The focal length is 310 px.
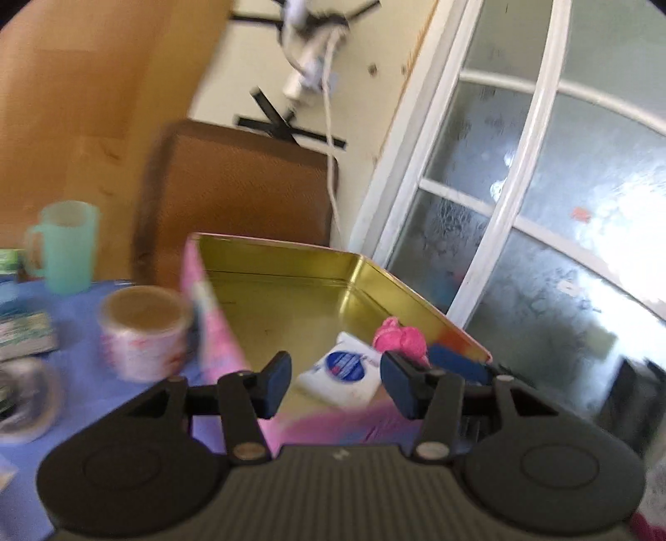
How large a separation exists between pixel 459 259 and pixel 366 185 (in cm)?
24.5

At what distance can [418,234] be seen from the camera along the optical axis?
612 millimetres

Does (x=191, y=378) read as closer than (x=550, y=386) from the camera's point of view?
Yes

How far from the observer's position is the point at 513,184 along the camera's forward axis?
1.358ft

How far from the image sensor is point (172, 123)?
332 mm

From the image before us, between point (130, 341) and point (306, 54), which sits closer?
point (130, 341)

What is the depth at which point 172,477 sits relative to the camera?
4.7 centimetres

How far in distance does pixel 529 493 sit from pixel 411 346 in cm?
30.5

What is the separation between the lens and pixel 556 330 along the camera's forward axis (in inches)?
15.39

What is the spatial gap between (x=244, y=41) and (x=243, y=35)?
0.038 feet

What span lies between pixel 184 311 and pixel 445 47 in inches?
27.25

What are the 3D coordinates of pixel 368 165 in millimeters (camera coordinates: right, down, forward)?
(57, -248, 603)

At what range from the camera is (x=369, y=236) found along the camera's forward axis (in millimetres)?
655

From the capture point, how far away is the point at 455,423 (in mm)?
68

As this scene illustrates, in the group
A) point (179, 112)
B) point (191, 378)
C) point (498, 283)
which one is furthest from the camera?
point (498, 283)

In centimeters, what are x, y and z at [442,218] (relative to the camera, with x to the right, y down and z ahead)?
(19.6, -13.1, 56.8)

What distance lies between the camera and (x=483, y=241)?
459 mm

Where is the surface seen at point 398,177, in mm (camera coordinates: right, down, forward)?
(121, -226, 610)

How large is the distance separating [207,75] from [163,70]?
0.066 meters

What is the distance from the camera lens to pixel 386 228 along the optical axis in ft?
2.141

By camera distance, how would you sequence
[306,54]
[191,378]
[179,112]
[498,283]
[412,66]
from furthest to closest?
[412,66] > [498,283] > [306,54] > [179,112] > [191,378]

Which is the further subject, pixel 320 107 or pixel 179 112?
pixel 320 107

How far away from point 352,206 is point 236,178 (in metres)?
0.279
